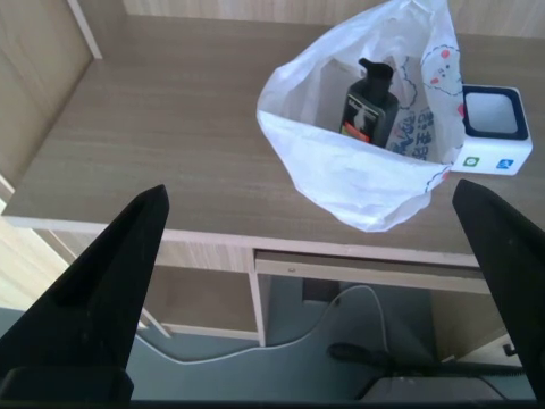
The estimated depth of point (215, 316) from the camera is 1005 millimeters.
Relative to the camera, point (78, 114) sits at a depth of 585 millimeters.
Comparing point (450, 172) and point (187, 289), the more distant object is point (187, 289).
